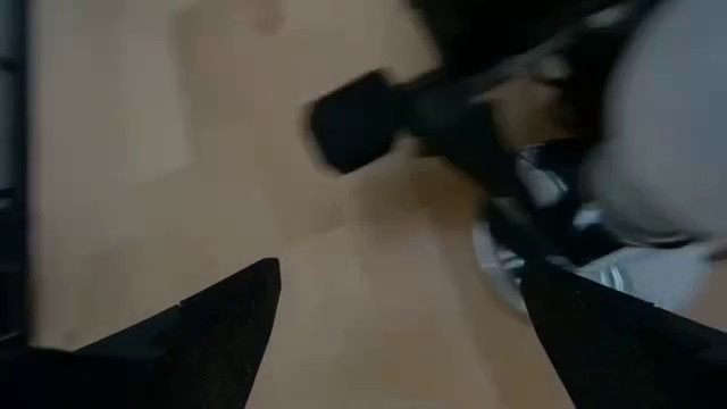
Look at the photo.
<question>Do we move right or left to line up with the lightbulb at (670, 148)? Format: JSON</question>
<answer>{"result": "right"}</answer>
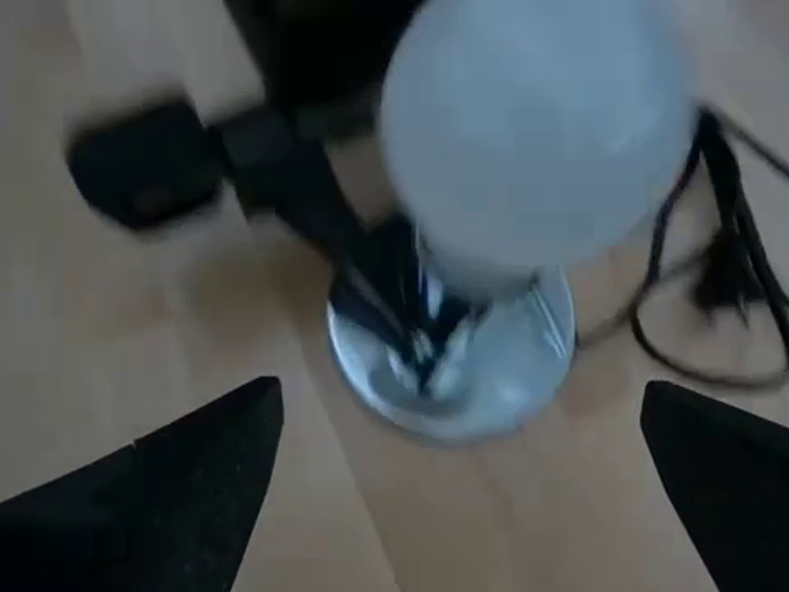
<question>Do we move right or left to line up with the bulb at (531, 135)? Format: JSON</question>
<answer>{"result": "right"}</answer>
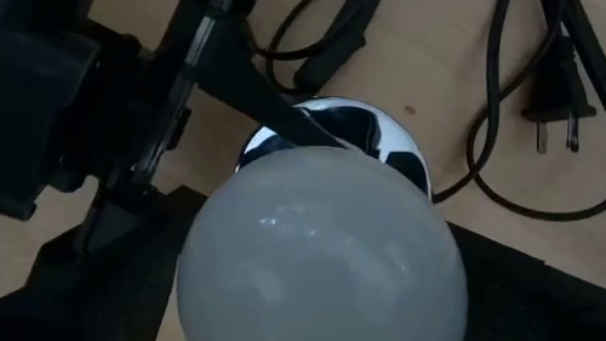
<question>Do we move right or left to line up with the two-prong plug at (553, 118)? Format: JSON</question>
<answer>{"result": "right"}</answer>
